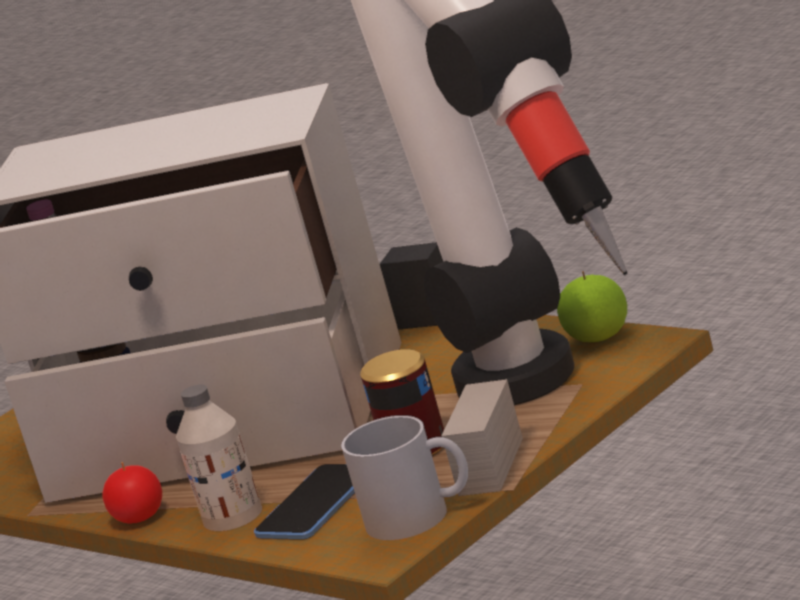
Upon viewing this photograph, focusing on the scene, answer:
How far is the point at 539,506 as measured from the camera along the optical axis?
4.479 m

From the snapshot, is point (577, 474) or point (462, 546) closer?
point (462, 546)

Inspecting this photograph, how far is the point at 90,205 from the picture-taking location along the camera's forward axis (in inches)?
138.19

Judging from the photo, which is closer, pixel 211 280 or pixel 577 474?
pixel 211 280

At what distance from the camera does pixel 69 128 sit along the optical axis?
6894 millimetres

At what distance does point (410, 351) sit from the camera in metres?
3.303

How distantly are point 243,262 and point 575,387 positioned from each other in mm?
406

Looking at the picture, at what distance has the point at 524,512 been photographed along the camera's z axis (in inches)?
176.11

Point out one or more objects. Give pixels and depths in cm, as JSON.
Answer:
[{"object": "mug", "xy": [398, 476], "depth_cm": 310.6}, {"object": "bottle", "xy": [216, 463], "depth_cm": 323.0}]

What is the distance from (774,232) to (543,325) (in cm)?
174.5

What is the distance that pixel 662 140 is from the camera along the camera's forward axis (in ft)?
19.037

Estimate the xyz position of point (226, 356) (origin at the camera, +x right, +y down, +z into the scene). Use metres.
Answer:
(-0.196, 0.064, 3.330)

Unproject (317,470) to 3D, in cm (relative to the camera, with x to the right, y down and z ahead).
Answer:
(-9.3, 19.2, 332.4)

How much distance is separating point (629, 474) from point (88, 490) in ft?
4.236

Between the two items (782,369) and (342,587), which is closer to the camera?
(342,587)

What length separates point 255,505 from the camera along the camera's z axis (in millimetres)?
3270

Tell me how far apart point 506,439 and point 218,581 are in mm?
1389

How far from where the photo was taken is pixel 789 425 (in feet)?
14.808
